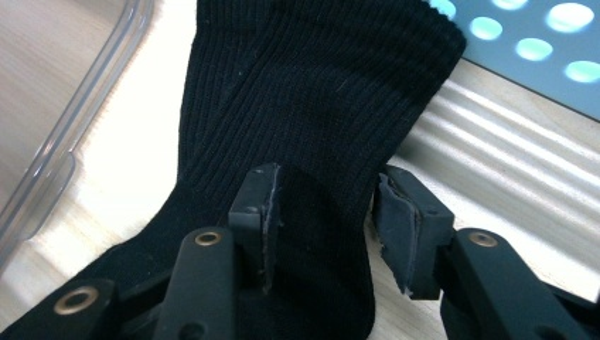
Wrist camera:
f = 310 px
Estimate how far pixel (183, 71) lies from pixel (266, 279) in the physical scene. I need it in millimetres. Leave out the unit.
105
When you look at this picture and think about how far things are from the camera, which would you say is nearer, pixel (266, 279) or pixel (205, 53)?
pixel (266, 279)
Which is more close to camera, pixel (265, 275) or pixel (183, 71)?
pixel (265, 275)
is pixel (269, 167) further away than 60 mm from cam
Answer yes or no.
Yes
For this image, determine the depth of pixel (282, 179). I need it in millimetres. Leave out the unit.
100
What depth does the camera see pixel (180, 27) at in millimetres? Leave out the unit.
141
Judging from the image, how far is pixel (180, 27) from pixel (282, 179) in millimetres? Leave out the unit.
94
